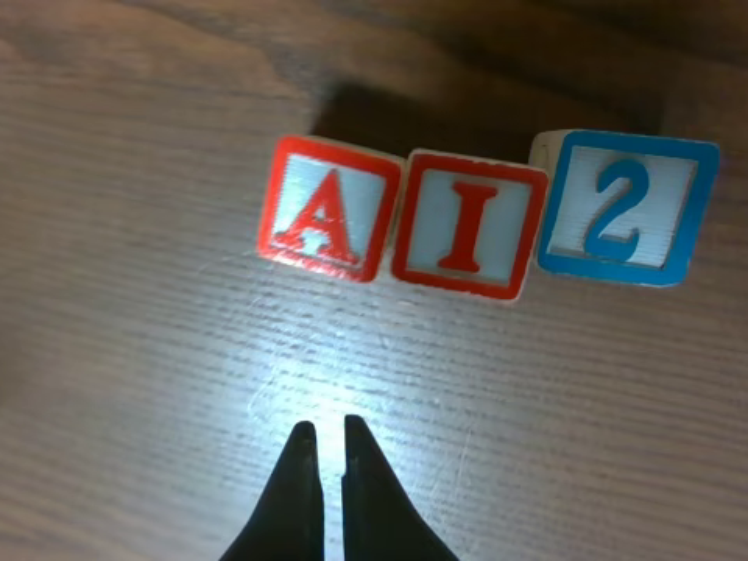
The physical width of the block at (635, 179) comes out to 30 millimetres.
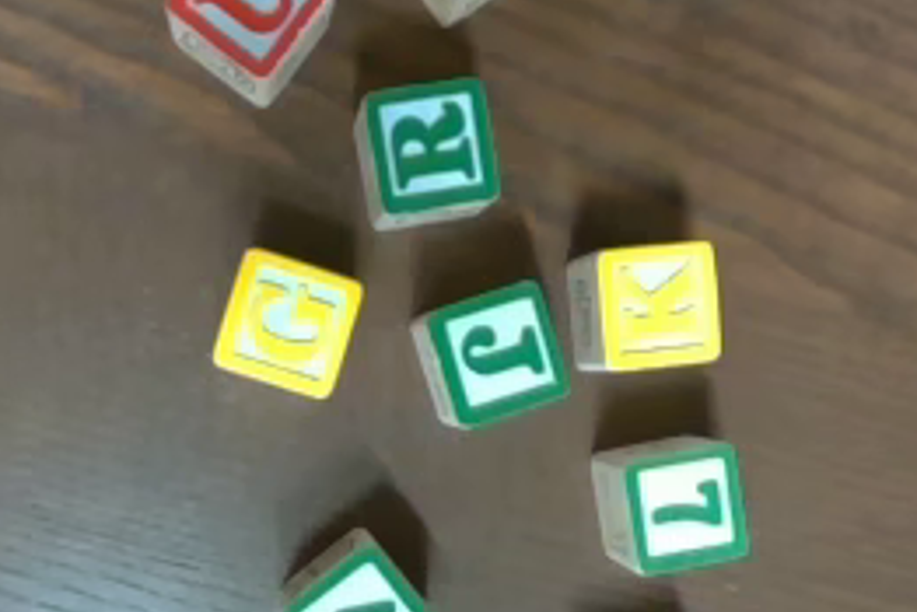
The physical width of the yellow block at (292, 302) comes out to 30 millimetres.
